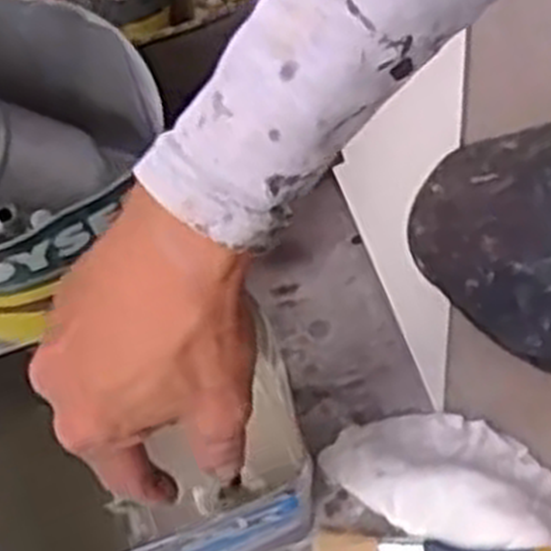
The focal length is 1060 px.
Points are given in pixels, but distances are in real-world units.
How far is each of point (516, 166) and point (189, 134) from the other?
293 mm

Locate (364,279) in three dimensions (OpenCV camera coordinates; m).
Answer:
(0.062, 0.003, 0.736)

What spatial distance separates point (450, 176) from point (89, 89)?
241 mm

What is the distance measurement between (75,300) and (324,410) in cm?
33.3

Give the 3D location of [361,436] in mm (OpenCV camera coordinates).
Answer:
(55, 102, 682)

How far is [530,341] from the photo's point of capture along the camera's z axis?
0.622 meters

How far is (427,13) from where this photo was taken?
1.153 feet

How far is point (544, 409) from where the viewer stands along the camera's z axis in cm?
69.5

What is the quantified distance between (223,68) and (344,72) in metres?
0.047

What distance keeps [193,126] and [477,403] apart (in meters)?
0.390

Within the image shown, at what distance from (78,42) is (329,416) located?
11.37 inches

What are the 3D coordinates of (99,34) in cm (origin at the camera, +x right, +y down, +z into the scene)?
(-10.0, -13.8, 60.5)

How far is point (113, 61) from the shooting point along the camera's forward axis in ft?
2.064

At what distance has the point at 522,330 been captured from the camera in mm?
621

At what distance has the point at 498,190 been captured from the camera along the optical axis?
618 millimetres

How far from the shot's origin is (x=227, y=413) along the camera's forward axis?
0.408m

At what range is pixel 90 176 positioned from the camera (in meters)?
0.670

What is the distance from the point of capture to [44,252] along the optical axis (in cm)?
57.2
